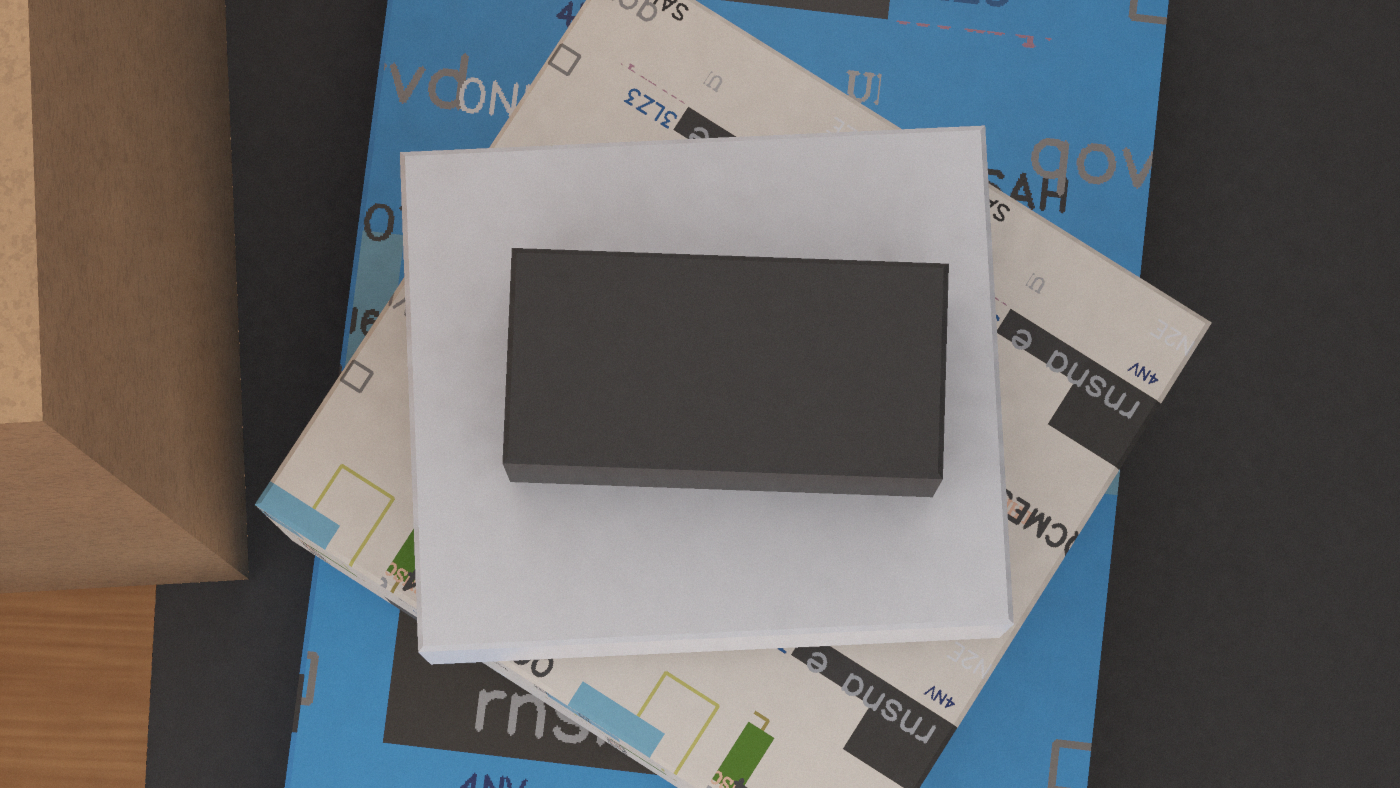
camera range gap the spot at (146,586) over the spot at (488,415) (m) = 0.108
depth of the box at pixel (726,372) (m) = 0.554
the spot at (1223,393) z-depth (m) = 0.692
direct distance the spot at (299,497)–the box at pixel (726,372) (m) = 0.087
estimated depth of the spot at (803,695) (m) = 0.602
dist the spot at (810,267) to the spot at (146,586) (m) = 0.181
